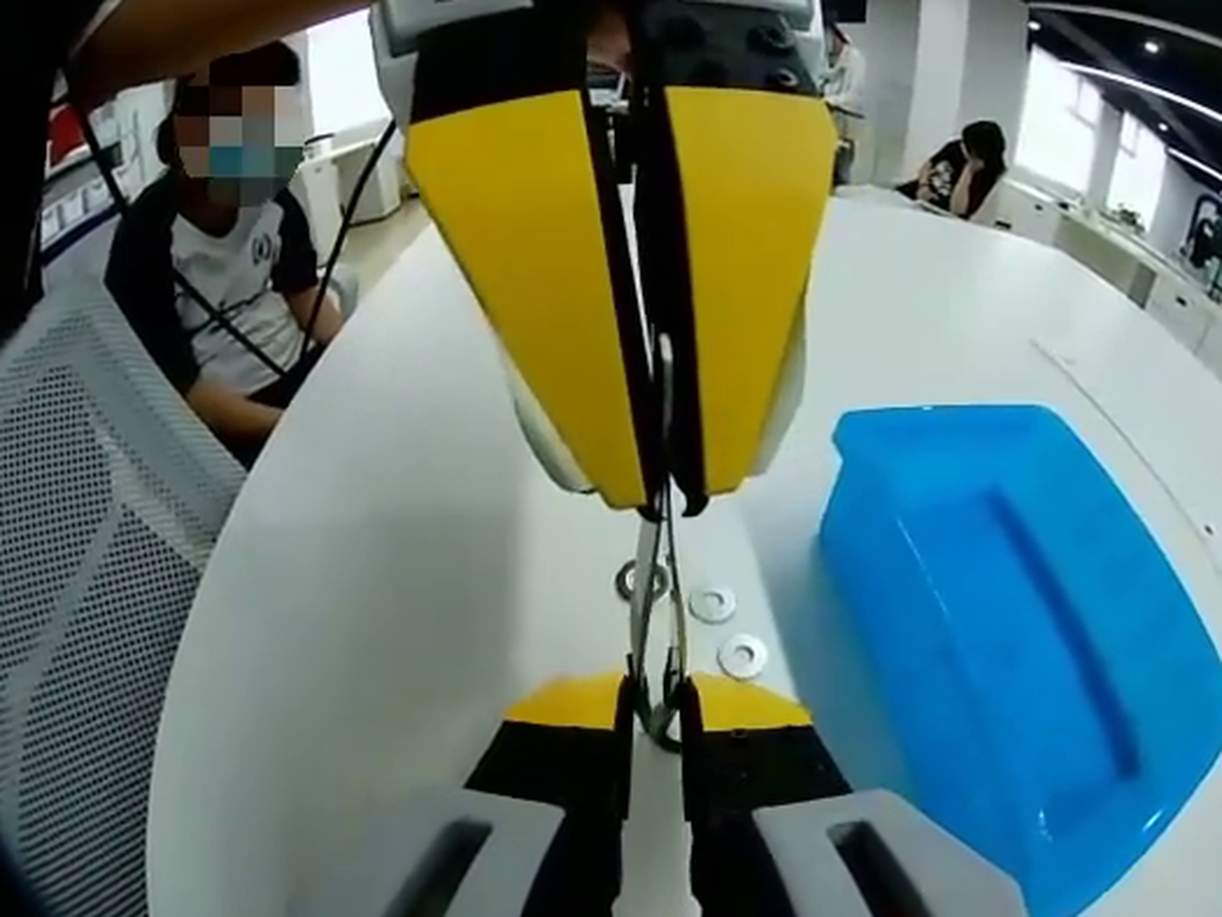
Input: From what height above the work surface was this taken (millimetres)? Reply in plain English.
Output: It's 146mm up.
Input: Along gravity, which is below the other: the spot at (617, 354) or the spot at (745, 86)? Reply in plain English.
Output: It's the spot at (617, 354).
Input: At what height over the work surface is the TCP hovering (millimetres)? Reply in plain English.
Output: The drop is 16mm.
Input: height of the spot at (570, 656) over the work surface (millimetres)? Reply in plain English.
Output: Its height is 0mm.
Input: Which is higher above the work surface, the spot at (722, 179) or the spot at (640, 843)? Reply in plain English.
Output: The spot at (722, 179) is higher.
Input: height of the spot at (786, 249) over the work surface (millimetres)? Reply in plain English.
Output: It's 129mm up.
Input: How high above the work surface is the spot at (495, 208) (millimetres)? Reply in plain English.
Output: Its height is 134mm.
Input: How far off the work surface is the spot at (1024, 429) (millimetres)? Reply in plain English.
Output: It's 44mm up.
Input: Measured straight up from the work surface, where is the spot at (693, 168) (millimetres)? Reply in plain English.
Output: Its height is 137mm.
